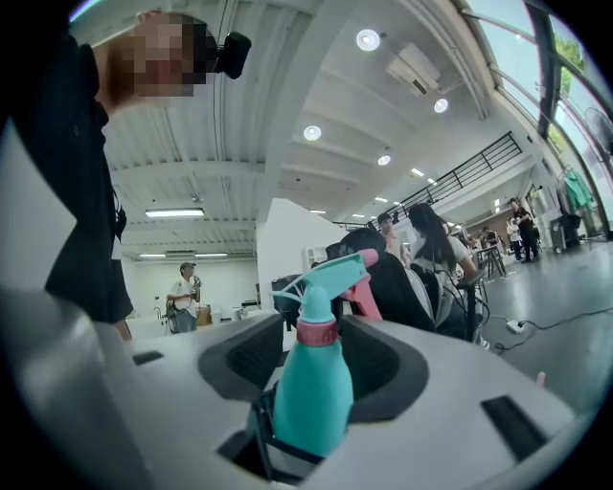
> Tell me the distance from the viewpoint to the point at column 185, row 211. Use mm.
Approximately 2104 millimeters.
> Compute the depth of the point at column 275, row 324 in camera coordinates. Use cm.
Approximately 8.7 centimeters.
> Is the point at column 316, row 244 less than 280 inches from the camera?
Yes.
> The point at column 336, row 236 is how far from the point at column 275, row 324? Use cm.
Approximately 517.5 centimeters.
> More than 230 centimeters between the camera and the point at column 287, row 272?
Yes.
